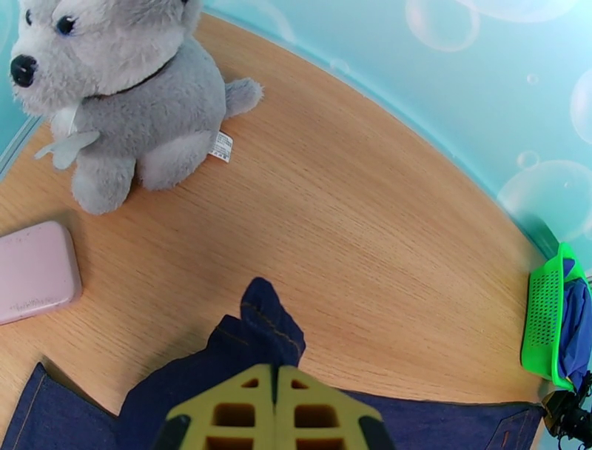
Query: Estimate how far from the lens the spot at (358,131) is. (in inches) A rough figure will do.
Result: 14 in
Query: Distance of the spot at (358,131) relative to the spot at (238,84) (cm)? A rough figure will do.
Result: 17 cm
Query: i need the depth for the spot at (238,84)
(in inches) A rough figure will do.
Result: 11 in
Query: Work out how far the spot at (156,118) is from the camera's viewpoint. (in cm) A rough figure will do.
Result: 18 cm
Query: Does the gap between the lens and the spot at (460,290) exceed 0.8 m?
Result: no
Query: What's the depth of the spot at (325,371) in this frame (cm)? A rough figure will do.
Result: 26 cm
